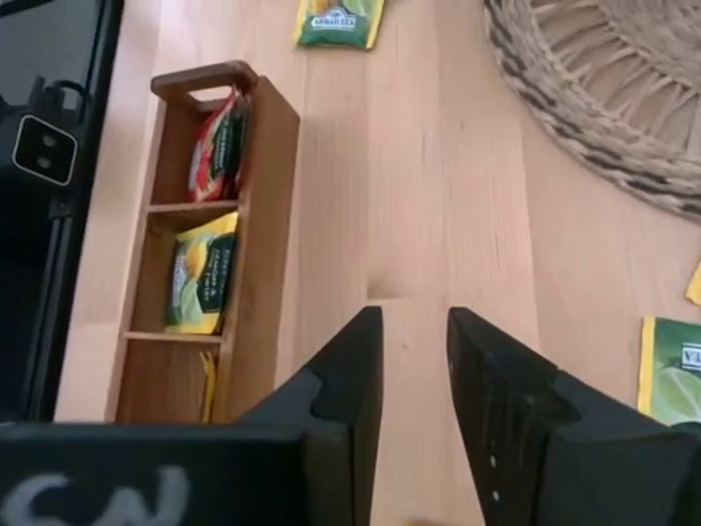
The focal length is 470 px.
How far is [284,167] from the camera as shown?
308mm

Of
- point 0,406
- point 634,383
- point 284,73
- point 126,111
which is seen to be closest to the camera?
point 634,383

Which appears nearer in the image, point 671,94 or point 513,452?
point 513,452

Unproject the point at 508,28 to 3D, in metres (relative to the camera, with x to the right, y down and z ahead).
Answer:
(0.101, -0.148, 0.295)

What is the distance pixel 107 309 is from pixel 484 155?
28.2cm

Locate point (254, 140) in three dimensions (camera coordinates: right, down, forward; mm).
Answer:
(-56, -72, 281)

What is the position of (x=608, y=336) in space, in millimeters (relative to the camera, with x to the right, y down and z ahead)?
(130, 37, 234)

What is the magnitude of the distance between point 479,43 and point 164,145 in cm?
21.3

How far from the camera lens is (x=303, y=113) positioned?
0.33 metres

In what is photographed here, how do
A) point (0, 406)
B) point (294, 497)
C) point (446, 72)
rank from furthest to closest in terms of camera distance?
point (0, 406), point (446, 72), point (294, 497)

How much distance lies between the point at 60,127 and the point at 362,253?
0.27 meters

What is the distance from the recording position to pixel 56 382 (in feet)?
1.15

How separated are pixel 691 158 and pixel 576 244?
0.241 ft

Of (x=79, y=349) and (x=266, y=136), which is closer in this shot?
(x=266, y=136)

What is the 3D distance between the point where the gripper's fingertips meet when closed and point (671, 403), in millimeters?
181

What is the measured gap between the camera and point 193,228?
0.30m

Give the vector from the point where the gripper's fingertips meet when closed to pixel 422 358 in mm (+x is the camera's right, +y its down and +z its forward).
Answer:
(26, 35, 153)

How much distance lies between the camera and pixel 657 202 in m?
0.24

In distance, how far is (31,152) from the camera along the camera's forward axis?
0.35 m

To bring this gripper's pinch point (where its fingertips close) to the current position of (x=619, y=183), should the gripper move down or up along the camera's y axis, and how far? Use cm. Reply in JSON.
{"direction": "up", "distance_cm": 6.1}

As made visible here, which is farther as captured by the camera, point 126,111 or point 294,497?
point 126,111

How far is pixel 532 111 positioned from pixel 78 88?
37.4cm

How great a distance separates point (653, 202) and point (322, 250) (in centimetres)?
18.8

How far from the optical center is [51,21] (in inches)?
18.12

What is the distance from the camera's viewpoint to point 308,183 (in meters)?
0.32

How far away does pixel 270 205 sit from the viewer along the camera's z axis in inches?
11.46

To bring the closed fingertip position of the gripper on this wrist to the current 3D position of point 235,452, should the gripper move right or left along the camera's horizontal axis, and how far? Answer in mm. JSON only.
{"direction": "left", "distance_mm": 23}
